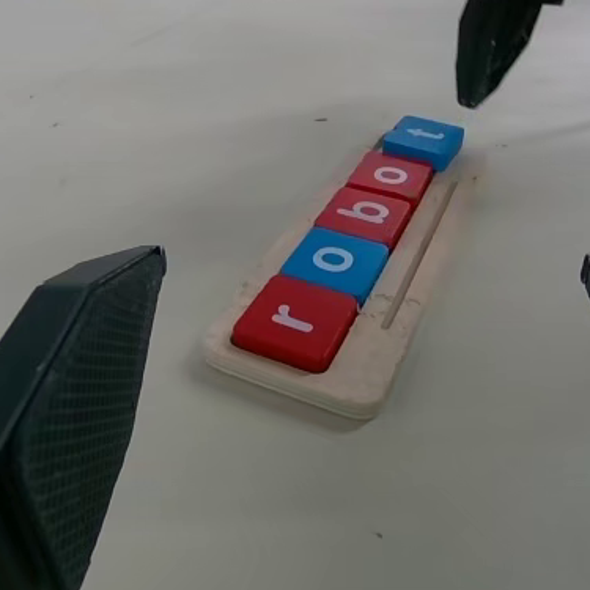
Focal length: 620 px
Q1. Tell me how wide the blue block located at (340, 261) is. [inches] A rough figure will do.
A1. Approx. 1 inch.

